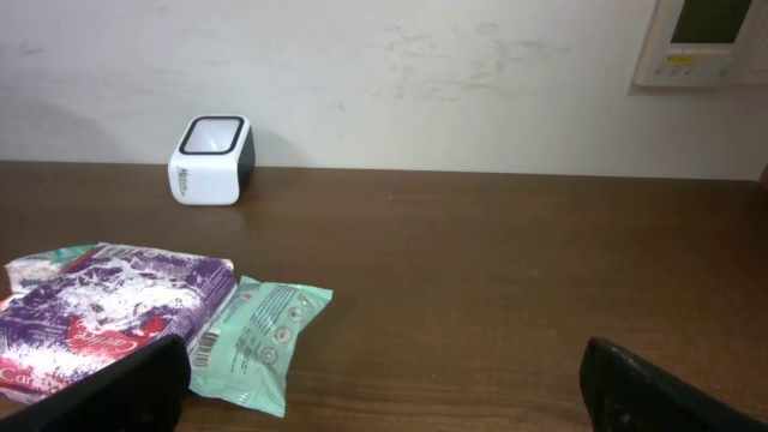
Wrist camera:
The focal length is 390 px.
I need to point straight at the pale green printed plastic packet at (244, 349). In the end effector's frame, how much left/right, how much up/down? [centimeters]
Move the gripper 9.2 centimeters left and 11.9 centimeters down.
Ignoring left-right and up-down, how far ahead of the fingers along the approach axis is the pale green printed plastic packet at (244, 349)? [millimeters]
About 126 millimeters.
